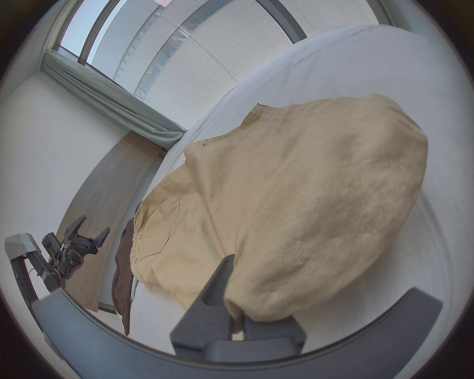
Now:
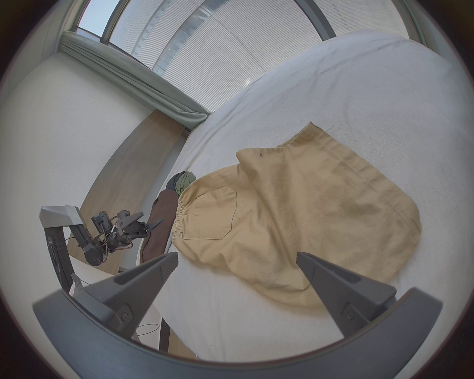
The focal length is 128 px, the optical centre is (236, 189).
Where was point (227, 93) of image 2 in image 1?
[202, 109]
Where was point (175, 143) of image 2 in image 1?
[151, 164]
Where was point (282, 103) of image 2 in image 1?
[251, 102]
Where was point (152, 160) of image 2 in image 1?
[127, 184]
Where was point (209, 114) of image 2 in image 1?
[184, 132]
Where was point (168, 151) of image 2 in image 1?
[143, 173]
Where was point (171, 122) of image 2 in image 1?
[147, 143]
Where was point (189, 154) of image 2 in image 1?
[161, 175]
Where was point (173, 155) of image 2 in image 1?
[150, 178]
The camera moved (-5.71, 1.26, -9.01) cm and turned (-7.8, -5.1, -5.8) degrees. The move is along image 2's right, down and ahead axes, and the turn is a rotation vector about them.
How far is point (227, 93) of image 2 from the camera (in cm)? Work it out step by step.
Match in image 1: (202, 109)
Lens distortion: too large to triangulate
Estimated depth: about 106.3 cm
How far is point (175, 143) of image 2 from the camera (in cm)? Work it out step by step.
Match in image 1: (151, 164)
Lens distortion: too large to triangulate
Estimated depth: about 119.0 cm
